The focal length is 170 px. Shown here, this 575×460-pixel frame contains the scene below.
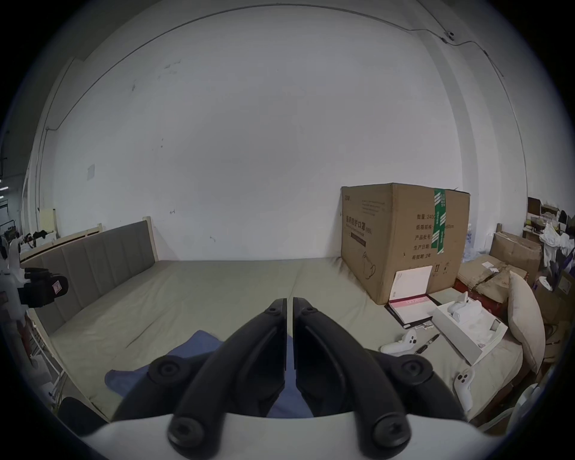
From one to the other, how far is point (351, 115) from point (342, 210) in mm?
710

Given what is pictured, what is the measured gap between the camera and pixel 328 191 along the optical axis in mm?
1118

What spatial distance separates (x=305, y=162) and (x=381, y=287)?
0.876 m

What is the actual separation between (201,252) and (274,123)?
3.545 ft

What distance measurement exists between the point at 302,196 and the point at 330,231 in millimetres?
323

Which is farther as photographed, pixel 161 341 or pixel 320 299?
pixel 320 299

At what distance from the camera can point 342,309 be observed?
2.004 feet

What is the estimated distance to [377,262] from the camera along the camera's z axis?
649 millimetres

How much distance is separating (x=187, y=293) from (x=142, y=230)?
29.93 inches

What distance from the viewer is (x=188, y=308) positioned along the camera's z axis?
2.015 feet

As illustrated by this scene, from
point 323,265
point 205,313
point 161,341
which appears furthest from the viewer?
point 323,265

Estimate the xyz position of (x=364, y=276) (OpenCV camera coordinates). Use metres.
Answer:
(0.386, 0.231, 0.772)

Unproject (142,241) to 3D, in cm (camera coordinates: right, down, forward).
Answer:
(-112.6, 8.5, 100.5)

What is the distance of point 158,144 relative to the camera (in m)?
1.000

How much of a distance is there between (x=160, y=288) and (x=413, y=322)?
3.968 ft

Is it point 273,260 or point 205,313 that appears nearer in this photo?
point 205,313

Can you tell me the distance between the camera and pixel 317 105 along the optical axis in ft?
3.225

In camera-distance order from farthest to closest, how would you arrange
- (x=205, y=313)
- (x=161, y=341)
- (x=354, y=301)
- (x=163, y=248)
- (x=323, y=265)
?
1. (x=163, y=248)
2. (x=323, y=265)
3. (x=354, y=301)
4. (x=205, y=313)
5. (x=161, y=341)

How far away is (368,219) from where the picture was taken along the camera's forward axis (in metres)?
0.738

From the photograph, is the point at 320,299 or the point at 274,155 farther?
the point at 274,155

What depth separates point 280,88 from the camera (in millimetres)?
950

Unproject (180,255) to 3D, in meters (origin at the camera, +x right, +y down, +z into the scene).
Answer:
(-0.860, 0.200, 1.190)

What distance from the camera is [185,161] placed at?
1045 millimetres
